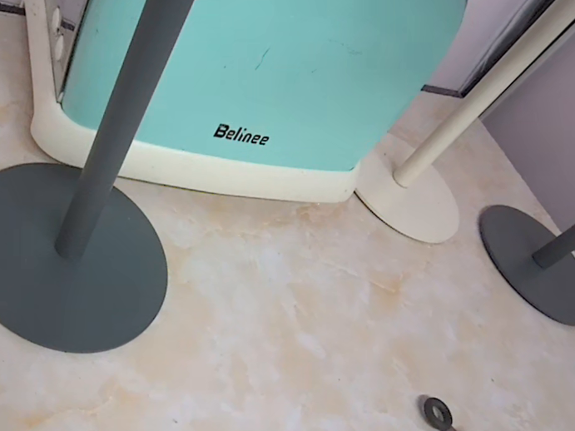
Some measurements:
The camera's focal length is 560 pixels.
**In this picture, how far from the camera is the surface at (305, 162)?**
46.0 cm.

**In this picture, how far from the camera is the dark grey rack pole at (150, 47)?**
25.3 cm.

**In this picture, how far from the camera is the surface at (527, 146)?**
87.7 cm.

**In this picture, how far from the camera is the surface at (213, 29)?**
34.2 cm.

**In this picture, how far from the camera is the surface at (382, 391)?**
42.8 cm.

**In this picture, how far from the camera is the surface at (201, 292)?**
38.4 cm.

